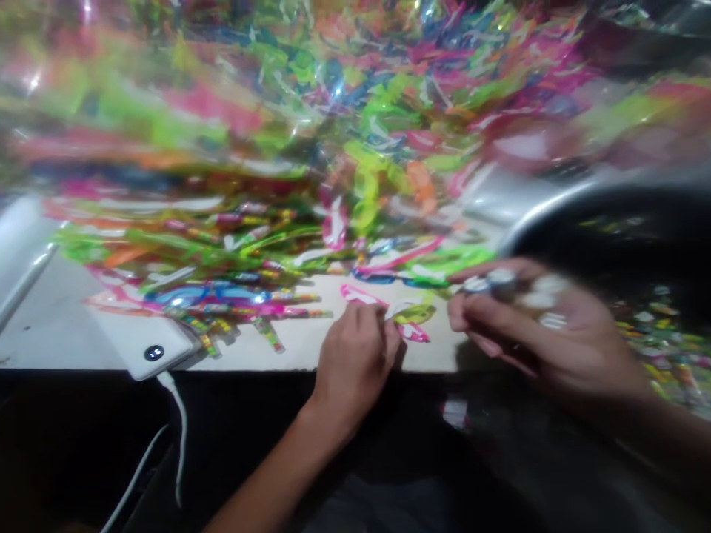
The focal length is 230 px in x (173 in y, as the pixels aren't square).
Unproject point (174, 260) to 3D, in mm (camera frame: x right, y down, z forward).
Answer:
(-197, -9, 245)

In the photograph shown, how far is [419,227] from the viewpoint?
1.132 feet

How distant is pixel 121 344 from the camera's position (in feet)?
0.79

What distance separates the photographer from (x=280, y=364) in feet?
0.91

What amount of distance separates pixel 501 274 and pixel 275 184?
0.26m

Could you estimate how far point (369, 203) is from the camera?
1.019ft

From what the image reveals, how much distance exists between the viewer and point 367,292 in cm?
32.1

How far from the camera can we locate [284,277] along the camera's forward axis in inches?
11.85

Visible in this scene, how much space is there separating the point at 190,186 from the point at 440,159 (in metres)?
0.41

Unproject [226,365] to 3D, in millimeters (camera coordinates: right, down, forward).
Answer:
(-154, 157, 270)

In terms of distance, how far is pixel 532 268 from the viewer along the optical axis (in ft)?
0.49

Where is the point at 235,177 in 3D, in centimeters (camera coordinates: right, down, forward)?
(-12.6, -12.4, 23.9)

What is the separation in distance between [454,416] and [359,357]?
0.55m

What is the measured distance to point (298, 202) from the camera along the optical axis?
291mm

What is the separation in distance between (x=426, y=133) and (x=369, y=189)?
0.28 metres

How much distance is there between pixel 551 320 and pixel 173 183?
34.6cm

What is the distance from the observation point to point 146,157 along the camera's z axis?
0.680 ft
